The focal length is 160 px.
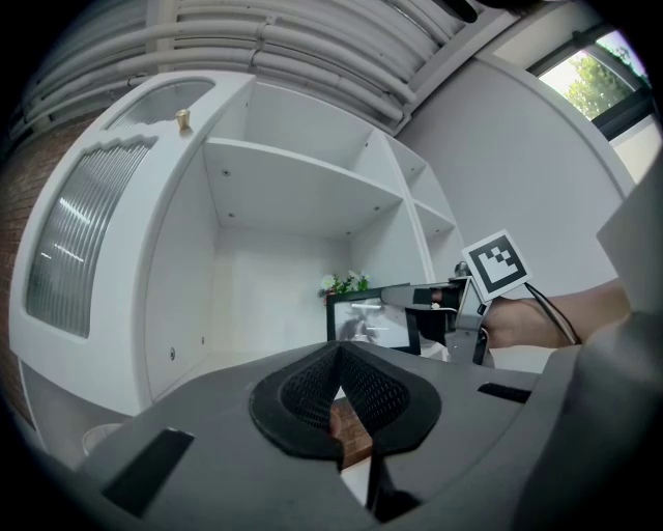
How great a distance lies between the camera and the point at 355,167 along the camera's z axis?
1.667 ft

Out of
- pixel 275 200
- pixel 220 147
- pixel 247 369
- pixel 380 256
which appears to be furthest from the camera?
pixel 380 256

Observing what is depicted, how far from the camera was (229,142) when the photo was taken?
16.6 centimetres

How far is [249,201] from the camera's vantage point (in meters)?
0.287

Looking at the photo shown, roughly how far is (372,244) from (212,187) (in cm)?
38.4

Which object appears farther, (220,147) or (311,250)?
(311,250)

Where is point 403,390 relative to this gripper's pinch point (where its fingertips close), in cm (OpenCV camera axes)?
(2.2, 0.1, -5.7)

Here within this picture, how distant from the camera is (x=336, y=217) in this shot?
0.379m

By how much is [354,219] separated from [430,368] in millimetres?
372

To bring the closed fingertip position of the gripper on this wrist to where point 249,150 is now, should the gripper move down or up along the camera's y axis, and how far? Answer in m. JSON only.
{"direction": "up", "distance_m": 0.219}

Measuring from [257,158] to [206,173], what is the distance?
0.314 feet

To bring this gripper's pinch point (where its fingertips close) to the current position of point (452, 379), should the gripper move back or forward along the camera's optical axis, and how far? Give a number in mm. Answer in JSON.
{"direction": "back", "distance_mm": 59}

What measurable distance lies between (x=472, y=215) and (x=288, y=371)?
0.997 metres

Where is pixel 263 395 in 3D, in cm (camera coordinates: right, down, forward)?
(-2.7, 5.1, 4.7)

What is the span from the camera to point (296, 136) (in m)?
0.422

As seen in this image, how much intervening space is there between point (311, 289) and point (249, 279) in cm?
16.0

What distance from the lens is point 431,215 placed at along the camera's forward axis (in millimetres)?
390

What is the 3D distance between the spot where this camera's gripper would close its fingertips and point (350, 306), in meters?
0.147

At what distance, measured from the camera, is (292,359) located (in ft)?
0.259

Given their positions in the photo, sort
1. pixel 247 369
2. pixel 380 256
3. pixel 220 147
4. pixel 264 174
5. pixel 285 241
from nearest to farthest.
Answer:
pixel 247 369, pixel 220 147, pixel 264 174, pixel 380 256, pixel 285 241

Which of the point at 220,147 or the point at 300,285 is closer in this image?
the point at 220,147

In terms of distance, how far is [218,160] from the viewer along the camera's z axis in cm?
18.3

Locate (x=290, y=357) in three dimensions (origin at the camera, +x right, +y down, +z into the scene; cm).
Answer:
(-2.5, 5.4, 8.2)

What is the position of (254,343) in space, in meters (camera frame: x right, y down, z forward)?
(-0.182, 0.182, 0.311)

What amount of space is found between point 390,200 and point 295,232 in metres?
0.262

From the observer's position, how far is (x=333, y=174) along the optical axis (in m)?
0.251

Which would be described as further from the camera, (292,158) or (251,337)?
(251,337)
